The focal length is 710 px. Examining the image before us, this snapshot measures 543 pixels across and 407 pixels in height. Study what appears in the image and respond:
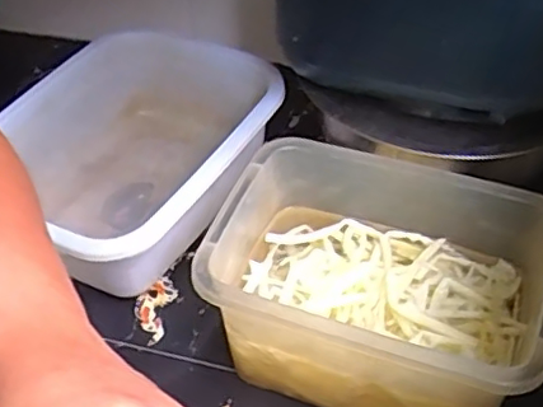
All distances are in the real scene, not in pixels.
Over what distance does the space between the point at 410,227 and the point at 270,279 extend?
130mm

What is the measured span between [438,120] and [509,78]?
84mm

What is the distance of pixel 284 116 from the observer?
888 mm

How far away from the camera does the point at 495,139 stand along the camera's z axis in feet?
1.99

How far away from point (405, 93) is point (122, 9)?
55.9cm

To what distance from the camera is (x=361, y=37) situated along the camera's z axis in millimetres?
582

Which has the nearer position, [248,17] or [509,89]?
[509,89]

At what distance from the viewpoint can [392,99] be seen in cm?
62.5

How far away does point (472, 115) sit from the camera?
0.59 metres

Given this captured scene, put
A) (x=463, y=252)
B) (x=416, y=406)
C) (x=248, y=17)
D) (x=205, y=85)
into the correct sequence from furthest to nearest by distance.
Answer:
(x=248, y=17), (x=205, y=85), (x=463, y=252), (x=416, y=406)

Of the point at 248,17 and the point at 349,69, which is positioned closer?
the point at 349,69

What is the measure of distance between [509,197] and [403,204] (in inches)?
3.57

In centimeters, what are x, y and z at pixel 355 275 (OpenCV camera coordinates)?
(7.2, 6.2, 61.1)

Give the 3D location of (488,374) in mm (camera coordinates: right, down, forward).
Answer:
(137, 108, 454)

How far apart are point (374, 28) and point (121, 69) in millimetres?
405

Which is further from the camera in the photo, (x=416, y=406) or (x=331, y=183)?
(x=331, y=183)

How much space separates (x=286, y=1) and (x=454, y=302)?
0.28 meters

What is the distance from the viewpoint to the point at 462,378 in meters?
0.47

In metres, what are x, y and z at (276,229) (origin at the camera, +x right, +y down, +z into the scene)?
(0.005, 0.025, 0.669)

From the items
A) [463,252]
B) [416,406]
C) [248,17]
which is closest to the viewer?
[416,406]

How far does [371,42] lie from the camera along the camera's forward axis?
1.910ft

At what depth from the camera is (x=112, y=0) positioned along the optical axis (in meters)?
1.02

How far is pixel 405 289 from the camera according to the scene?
0.59 m
